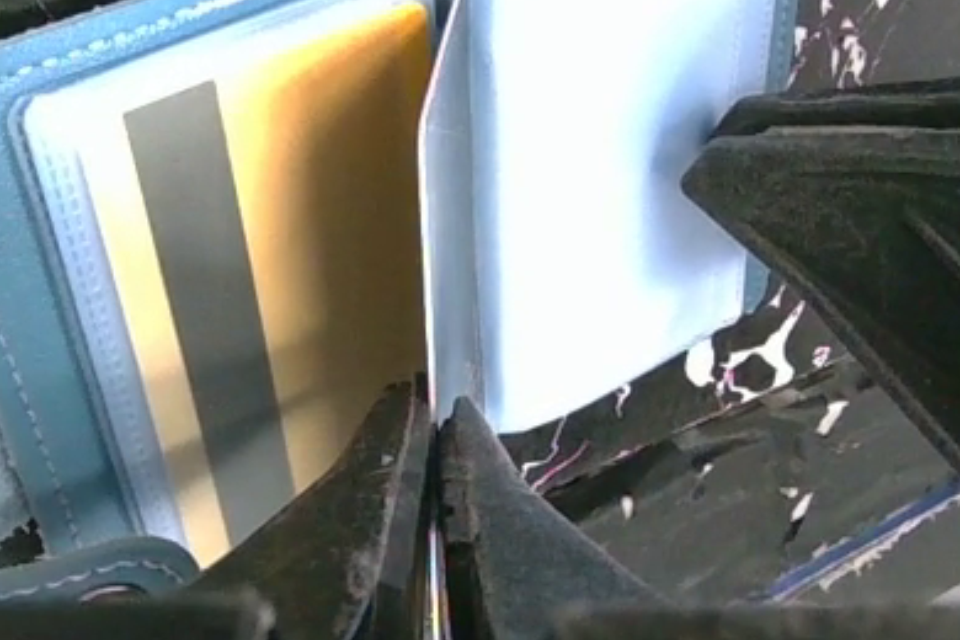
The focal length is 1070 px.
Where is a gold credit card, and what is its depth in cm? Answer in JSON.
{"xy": [252, 173], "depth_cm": 14.7}
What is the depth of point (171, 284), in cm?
14.6
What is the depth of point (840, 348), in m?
0.275
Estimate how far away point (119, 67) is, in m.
0.132
